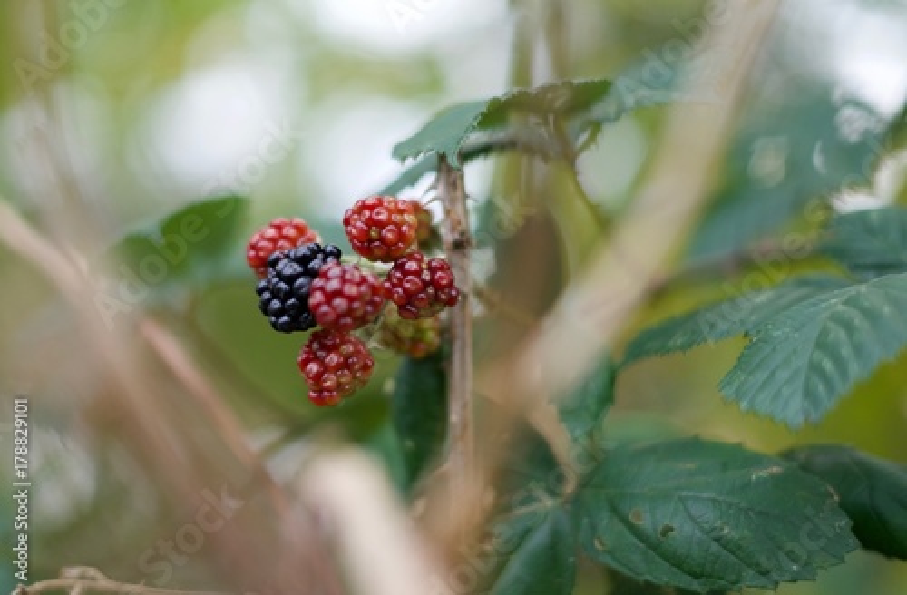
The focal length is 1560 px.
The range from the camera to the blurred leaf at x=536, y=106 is 35 cm.
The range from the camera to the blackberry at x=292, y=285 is 32 cm.
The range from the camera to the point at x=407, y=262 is 31 cm.
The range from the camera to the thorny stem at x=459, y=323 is 33 cm.
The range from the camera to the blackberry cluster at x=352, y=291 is 31 cm.
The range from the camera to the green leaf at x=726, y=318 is 33 cm.
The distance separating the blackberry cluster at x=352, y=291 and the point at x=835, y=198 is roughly 19 cm.
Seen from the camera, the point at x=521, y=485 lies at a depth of 35 cm.
